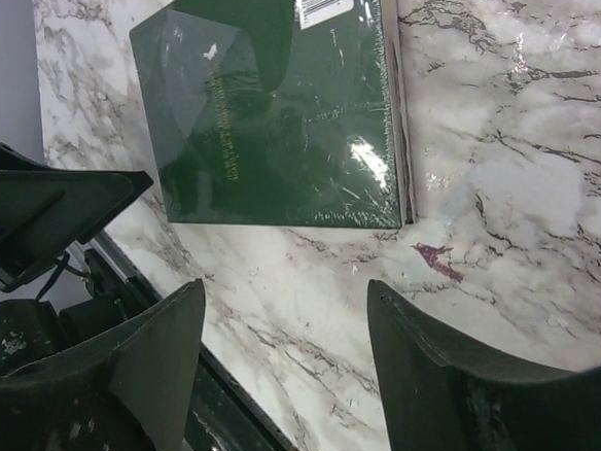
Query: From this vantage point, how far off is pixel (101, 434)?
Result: 2.8 inches
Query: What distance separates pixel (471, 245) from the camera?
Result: 7.3 inches
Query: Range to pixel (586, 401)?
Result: 1.5 inches
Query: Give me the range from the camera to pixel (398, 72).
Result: 7.3 inches
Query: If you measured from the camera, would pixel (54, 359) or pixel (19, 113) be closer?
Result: pixel (54, 359)
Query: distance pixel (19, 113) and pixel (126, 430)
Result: 23.6 inches
